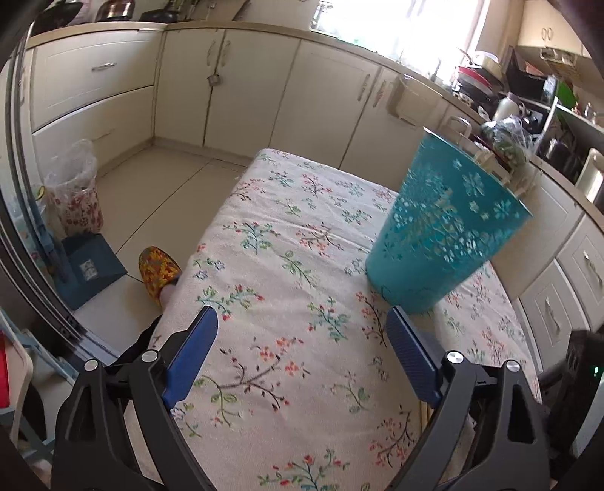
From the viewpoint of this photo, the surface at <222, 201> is 96.0 cm away.
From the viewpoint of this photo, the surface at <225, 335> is 14.9 cm away.
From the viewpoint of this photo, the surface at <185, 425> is 9.3 cm away.
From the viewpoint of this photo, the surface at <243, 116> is 98.8 cm away.
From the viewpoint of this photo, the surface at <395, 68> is 73.1 cm away.
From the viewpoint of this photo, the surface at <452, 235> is 15.1 cm away.
